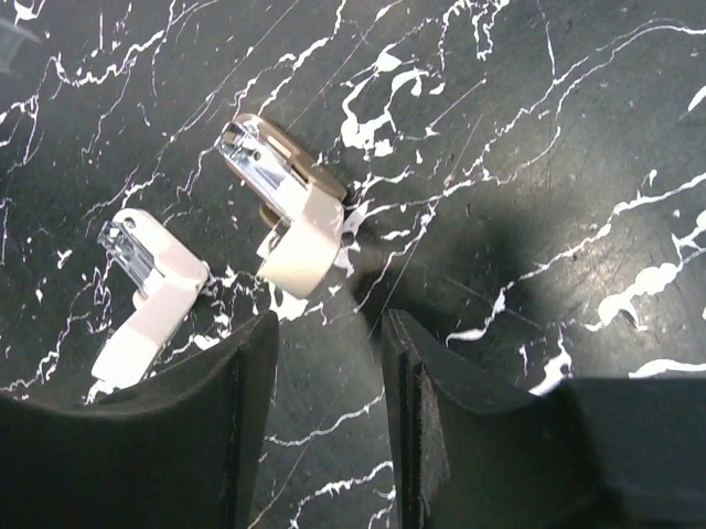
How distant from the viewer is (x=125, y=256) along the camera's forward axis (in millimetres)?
211

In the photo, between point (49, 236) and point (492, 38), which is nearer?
point (492, 38)

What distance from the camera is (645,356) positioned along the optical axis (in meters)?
0.152

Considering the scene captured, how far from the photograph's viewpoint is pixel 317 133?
188 mm

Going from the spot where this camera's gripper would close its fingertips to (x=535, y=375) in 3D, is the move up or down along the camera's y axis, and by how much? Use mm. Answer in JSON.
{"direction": "down", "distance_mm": 24}

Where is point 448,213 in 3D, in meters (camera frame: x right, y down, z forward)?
(0.037, -0.022, 0.172)

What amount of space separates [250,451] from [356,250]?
10.2 cm

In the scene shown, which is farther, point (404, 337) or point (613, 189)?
point (613, 189)

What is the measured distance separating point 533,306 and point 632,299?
0.033 metres

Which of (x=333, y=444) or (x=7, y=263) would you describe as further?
(x=7, y=263)

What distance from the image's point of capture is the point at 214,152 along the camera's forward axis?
8.20 inches

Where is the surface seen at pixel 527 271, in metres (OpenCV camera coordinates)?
(0.066, 0.001, 0.163)

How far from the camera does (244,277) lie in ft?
0.687

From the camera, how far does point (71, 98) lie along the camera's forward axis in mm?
239

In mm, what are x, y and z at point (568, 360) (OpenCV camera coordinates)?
(80, 35, 161)

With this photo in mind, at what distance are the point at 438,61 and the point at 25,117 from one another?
24.3cm

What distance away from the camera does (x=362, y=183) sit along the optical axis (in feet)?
0.601

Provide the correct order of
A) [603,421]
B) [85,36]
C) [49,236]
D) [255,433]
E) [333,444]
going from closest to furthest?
[603,421] → [255,433] → [333,444] → [85,36] → [49,236]

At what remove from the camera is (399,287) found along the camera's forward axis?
0.182 metres

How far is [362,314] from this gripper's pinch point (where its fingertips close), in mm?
42

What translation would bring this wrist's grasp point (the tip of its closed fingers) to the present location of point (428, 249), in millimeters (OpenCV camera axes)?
(38, -24, 27)

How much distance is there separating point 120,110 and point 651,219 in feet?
0.813

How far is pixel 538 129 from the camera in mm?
157

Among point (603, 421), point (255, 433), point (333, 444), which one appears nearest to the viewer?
point (603, 421)

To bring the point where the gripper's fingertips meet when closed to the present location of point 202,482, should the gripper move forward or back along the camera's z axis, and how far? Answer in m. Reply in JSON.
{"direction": "back", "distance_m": 0.081}

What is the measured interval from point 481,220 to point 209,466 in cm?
13.1

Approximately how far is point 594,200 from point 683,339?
0.057 metres
